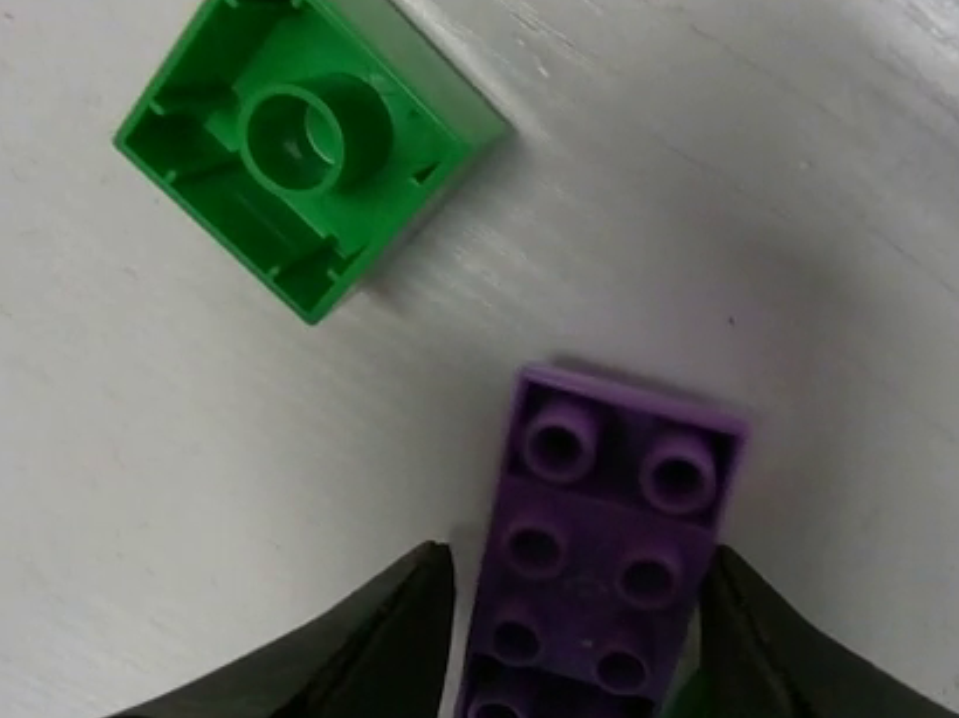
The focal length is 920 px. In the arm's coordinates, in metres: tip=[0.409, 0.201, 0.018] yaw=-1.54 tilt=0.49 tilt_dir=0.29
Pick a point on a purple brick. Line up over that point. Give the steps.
Purple brick: at (616, 480)
Going straight down, the gripper lands at: (574, 567)
Error right in the picture ≈ 0.008 m
Error up in the picture ≈ 0.022 m
Picture right, in the arm's axes = (cos(yaw), sin(yaw)) = (cos(-1.54), sin(-1.54)) = (0.031, -1.000)
Picture up, in the arm's axes = (-sin(yaw), cos(yaw)) = (1.000, 0.031)
Move = error right · picture right + error up · picture up = 0.008 · (0.031, -1.000) + 0.022 · (1.000, 0.031) = (0.022, -0.007) m
New position = tip + move = (0.409, 0.201) + (0.022, -0.007) = (0.431, 0.194) m
Length of the move = √(0.022² + (-0.007)²) = 0.023 m
Lined up already (within 0.02 m)? 0.023 ≥ 0.02, so no
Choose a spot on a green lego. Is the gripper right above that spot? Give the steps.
Green lego: at (302, 122)
Going straight down, the gripper lands at: (574, 567)
Error right in the picture ≈ -0.032 m
Error up in the picture ≈ 0.068 m
Picture right, in the arm's axes = (cos(yaw), sin(yaw)) = (cos(-1.54), sin(-1.54)) = (0.031, -1.000)
Picture up, in the arm's axes = (-sin(yaw), cos(yaw)) = (1.000, 0.031)
Move = error right · picture right + error up · picture up = -0.032 · (0.031, -1.000) + 0.068 · (1.000, 0.031) = (0.067, 0.034) m
New position = tip + move = (0.409, 0.201) + (0.067, 0.034) = (0.476, 0.235) m
Length of the move = √(0.067² + 0.034²) = 0.075 m
Lined up (within 0.02 m)? 0.075 ≥ 0.02, so no
